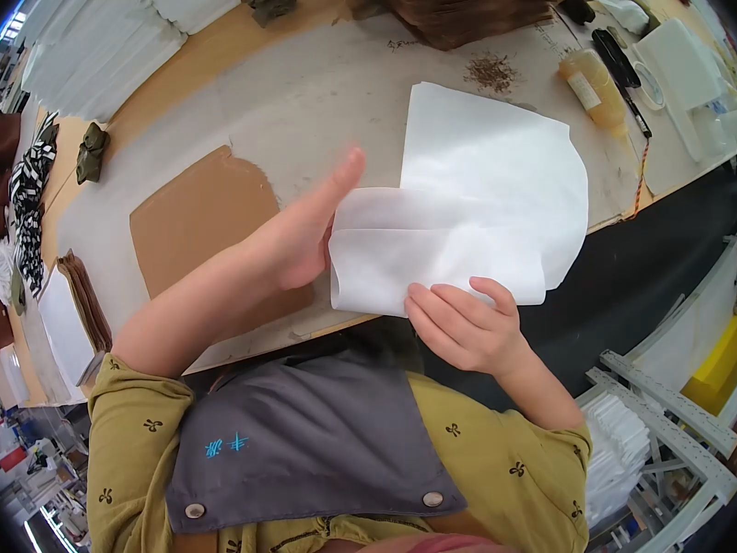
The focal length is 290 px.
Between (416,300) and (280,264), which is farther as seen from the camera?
(416,300)

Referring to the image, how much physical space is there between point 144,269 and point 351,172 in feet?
1.099

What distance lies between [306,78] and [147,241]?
0.300m

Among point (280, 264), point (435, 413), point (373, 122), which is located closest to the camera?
point (280, 264)

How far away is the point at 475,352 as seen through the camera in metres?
0.230

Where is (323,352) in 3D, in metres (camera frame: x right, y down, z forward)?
(-0.056, 0.096, 0.347)

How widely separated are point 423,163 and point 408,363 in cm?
26.9

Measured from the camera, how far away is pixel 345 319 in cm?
30.0

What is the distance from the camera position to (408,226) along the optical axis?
0.264m

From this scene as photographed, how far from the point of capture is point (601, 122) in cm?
23.3

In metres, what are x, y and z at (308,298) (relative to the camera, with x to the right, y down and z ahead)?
(-0.064, 0.024, 0.298)

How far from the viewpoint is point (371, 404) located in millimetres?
242

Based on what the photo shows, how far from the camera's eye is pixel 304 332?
0.304 metres

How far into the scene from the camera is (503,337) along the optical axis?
22.9cm

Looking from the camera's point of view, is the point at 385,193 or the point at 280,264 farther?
the point at 385,193

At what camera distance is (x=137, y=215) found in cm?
30.3

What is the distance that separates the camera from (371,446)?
0.659 ft

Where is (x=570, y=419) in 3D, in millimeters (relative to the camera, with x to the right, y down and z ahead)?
(272, 194, 274)

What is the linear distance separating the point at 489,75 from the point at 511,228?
18.9cm

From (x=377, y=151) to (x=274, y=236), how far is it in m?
0.146

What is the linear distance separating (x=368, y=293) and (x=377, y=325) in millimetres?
235

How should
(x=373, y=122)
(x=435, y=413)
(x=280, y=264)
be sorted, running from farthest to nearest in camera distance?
(x=373, y=122) → (x=435, y=413) → (x=280, y=264)
